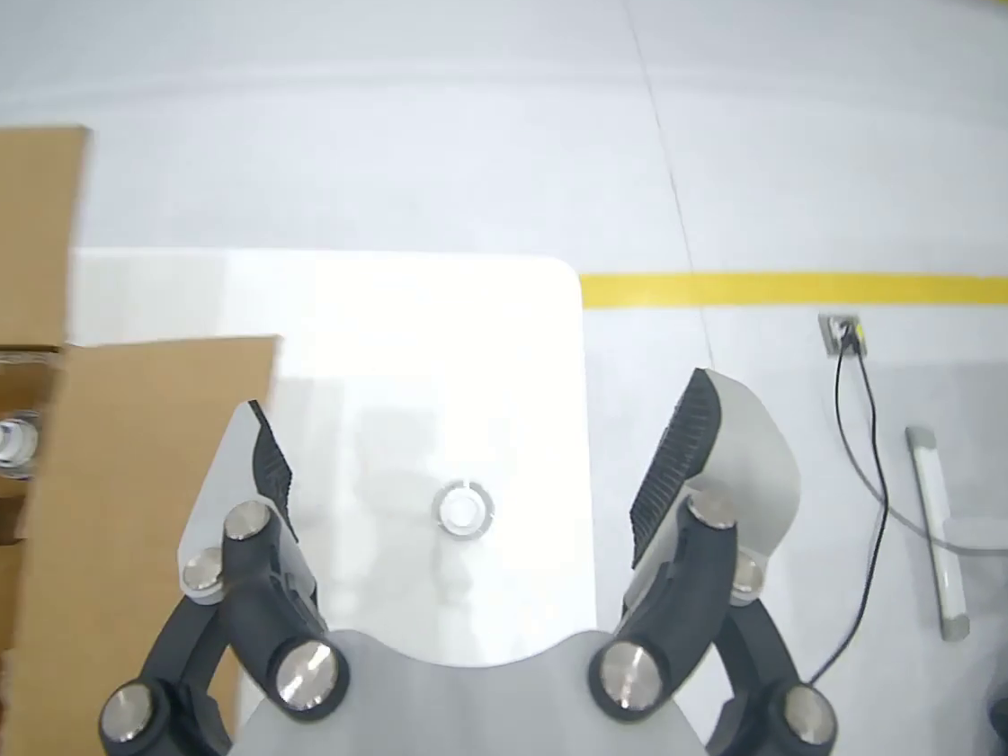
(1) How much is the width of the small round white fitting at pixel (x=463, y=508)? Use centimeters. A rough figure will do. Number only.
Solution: 5
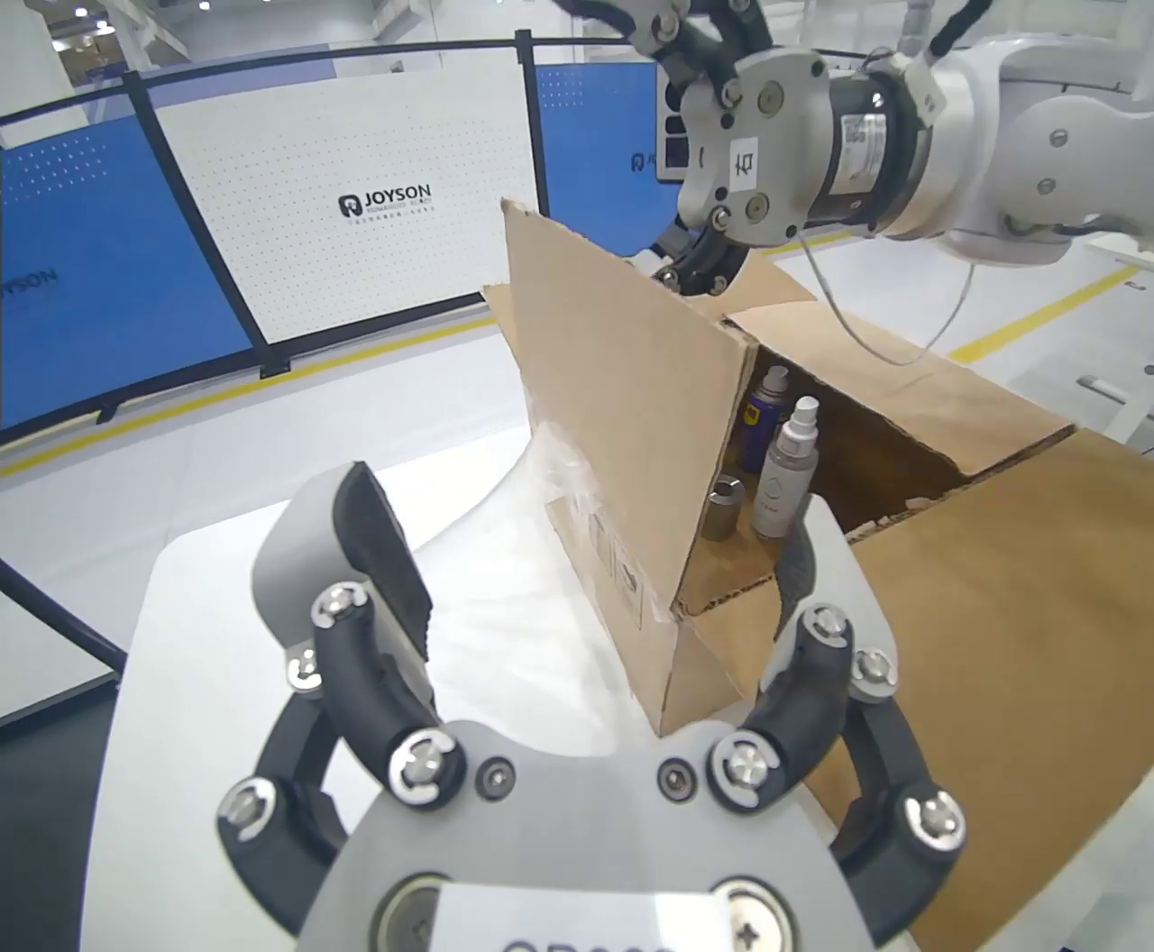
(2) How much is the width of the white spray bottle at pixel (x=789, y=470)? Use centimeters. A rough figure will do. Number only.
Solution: 4
